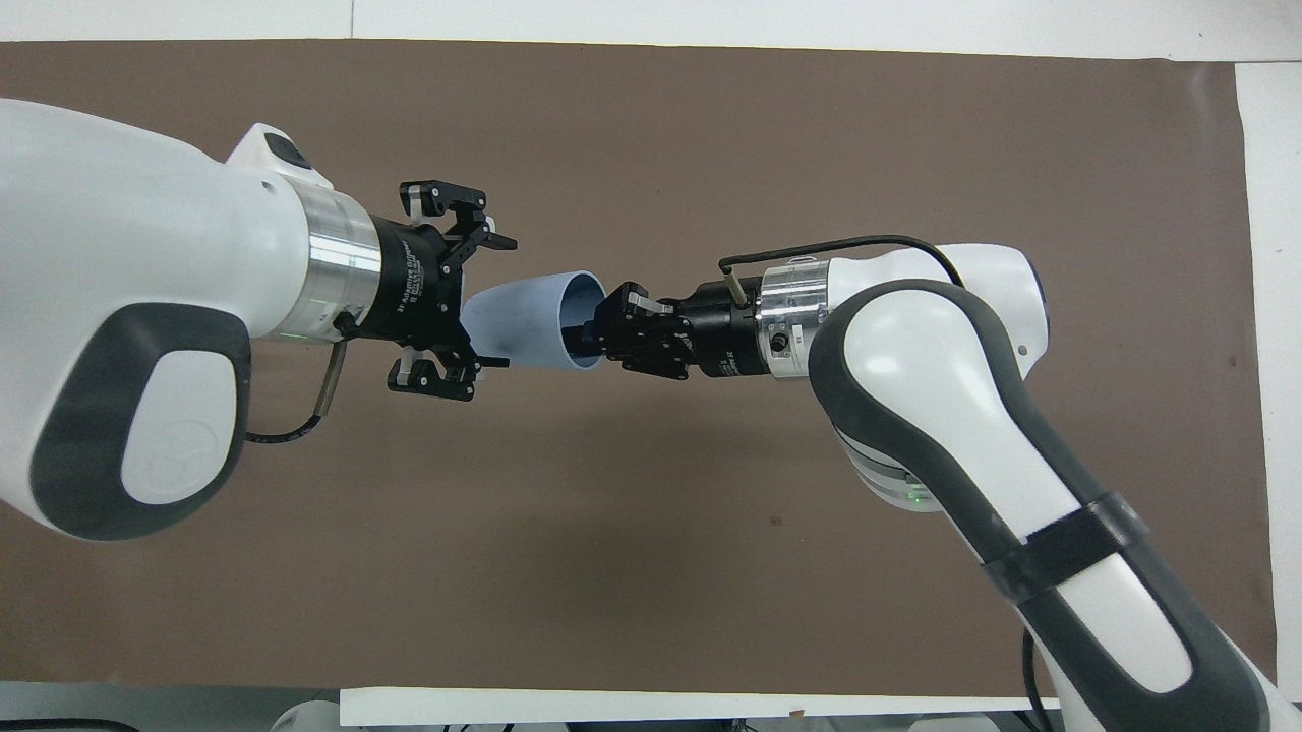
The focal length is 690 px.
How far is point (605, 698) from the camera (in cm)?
81.6
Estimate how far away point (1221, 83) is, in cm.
88.5
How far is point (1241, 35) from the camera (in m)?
0.889
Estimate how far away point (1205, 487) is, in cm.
84.4
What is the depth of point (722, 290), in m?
0.516
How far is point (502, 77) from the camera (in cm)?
88.0
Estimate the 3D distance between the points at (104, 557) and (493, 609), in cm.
46.1
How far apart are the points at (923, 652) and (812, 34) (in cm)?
77.8
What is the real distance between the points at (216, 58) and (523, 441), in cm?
63.0
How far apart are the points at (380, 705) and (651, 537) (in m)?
0.373
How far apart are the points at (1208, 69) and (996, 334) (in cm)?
84.6
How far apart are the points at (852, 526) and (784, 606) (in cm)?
12.7
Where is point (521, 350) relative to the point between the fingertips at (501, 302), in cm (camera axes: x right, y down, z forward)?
1.6, 3.8, -0.2
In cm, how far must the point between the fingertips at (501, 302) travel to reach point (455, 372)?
7.7
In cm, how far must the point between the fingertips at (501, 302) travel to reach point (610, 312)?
8.9
